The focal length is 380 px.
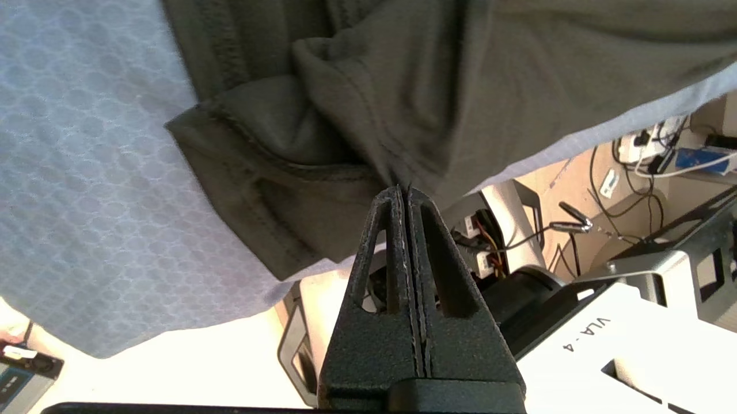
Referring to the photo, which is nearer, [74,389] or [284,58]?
[284,58]

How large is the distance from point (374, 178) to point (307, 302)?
1.564 ft

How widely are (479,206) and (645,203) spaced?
1.06 meters

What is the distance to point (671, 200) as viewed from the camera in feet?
4.48

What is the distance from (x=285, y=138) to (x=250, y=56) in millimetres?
31

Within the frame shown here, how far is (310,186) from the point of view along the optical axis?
133 mm

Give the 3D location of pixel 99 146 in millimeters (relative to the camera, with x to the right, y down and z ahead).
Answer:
(-89, -22, 123)

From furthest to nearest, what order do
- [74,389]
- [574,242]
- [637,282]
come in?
[574,242]
[74,389]
[637,282]

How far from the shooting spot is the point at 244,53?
126 mm

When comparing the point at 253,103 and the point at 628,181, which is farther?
the point at 628,181

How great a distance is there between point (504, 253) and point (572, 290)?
0.31m

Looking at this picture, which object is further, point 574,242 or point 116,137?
point 574,242

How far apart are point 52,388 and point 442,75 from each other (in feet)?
2.85

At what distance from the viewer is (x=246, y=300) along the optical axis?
19.2 centimetres

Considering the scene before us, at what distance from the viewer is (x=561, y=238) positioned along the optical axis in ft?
3.82

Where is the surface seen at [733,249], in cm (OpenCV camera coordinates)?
(48.1, 4.9, 48.5)

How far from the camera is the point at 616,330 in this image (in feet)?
1.22

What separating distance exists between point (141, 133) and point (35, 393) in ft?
2.44

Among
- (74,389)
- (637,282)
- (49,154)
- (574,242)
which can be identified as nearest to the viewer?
(49,154)

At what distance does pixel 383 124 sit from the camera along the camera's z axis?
0.434 feet

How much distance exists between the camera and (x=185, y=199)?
0.455 feet

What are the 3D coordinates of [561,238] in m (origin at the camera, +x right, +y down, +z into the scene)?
(0.607, 0.085, 1.164)

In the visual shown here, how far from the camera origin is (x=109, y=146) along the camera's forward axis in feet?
0.41
